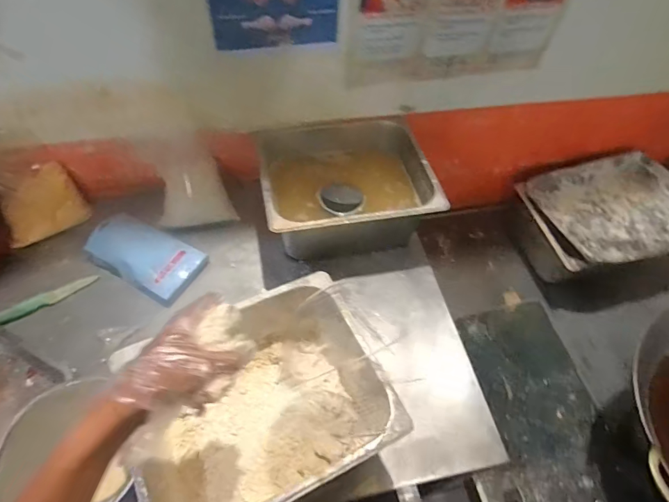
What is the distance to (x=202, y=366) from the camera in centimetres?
38.2

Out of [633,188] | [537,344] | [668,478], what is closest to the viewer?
[668,478]

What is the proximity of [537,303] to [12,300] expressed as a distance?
3.667ft

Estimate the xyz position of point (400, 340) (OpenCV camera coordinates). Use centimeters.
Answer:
(11.8, 16.0, 74.7)

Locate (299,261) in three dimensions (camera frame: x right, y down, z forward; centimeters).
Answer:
(-7.1, 2.2, 83.7)

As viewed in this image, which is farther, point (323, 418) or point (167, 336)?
point (323, 418)

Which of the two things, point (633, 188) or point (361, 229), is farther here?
point (633, 188)

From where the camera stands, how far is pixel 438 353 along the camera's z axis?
0.738m

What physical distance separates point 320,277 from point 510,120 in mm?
720

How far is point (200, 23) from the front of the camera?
69.7 centimetres

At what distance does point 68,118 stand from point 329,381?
0.655m

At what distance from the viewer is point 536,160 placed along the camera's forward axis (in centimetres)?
109.8

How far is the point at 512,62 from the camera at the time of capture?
2.696 feet

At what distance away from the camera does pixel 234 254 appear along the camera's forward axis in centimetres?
82.9

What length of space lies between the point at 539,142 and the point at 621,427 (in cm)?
67.5

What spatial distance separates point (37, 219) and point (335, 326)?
2.022 feet

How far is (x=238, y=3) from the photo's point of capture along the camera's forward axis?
0.648 meters

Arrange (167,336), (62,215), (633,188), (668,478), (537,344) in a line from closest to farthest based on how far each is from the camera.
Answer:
(167,336) < (668,478) < (62,215) < (537,344) < (633,188)

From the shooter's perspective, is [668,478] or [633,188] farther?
[633,188]

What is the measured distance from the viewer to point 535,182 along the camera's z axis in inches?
44.50

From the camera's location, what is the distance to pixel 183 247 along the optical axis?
2.675 feet

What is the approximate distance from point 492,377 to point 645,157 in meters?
0.717

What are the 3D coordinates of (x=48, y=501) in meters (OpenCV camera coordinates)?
(-0.216, 0.189, 0.314)
